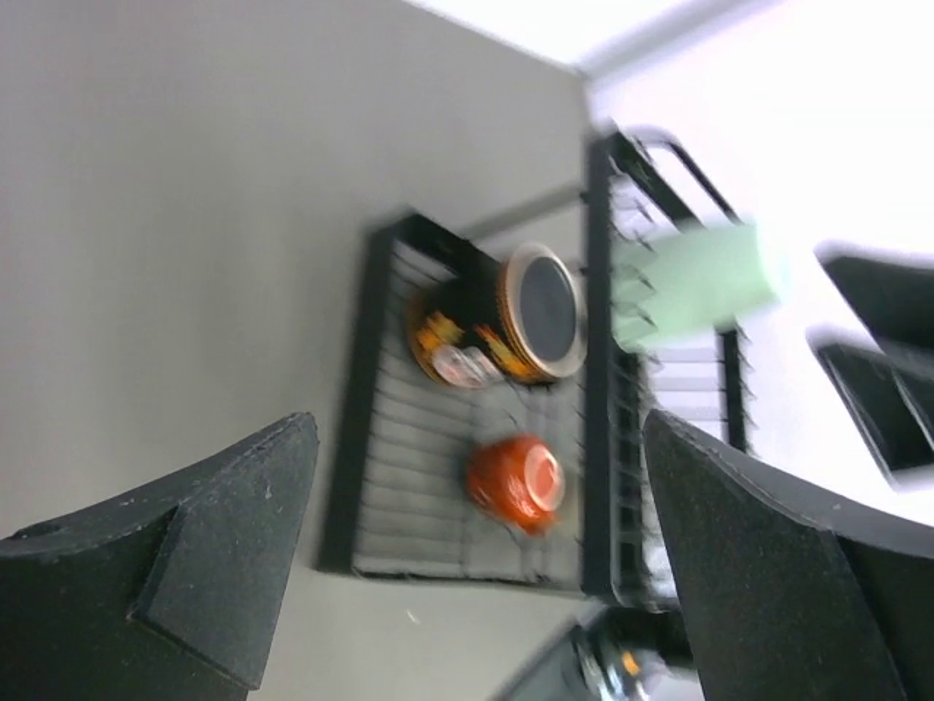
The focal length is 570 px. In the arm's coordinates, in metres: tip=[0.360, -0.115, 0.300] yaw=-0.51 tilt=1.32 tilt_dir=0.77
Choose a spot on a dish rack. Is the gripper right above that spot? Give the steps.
Dish rack: pixel (403, 522)
Where the gripper would land: (120, 486)
Error right in the image ≈ 0.213 m
Error up in the image ≈ -0.015 m
Image right, in the arm's axes = (cos(yaw), sin(yaw)) = (cos(-0.51), sin(-0.51)) = (0.873, -0.488)
Image up, in the arm's axes = (-sin(yaw), cos(yaw)) = (0.488, 0.873)
Move = error right * image right + error up * image up = 0.213 * (0.873, -0.488) + (-0.015) * (0.488, 0.873) = (0.179, -0.117) m
Goal = tip + move = (0.360, -0.115) + (0.179, -0.117) = (0.539, -0.232) m
Length of the move = sqrt(0.179^2 + (-0.117)^2) = 0.214 m
Lined up (within 0.02 m)? 0.214 >= 0.02, so no
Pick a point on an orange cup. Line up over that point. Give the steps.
Orange cup: pixel (514, 473)
Where the gripper would land: (120, 486)
Error right in the image ≈ 0.278 m
Error up in the image ≈ 0.025 m
Image right, in the arm's axes = (cos(yaw), sin(yaw)) = (cos(-0.51), sin(-0.51)) = (0.873, -0.488)
Image up, in the arm's axes = (-sin(yaw), cos(yaw)) = (0.488, 0.873)
Move = error right * image right + error up * image up = 0.278 * (0.873, -0.488) + 0.025 * (0.488, 0.873) = (0.255, -0.114) m
Goal = tip + move = (0.360, -0.115) + (0.255, -0.114) = (0.615, -0.229) m
Length of the move = sqrt(0.255^2 + (-0.114)^2) = 0.279 m
Already lined up (within 0.02 m)? 0.279 >= 0.02, so no
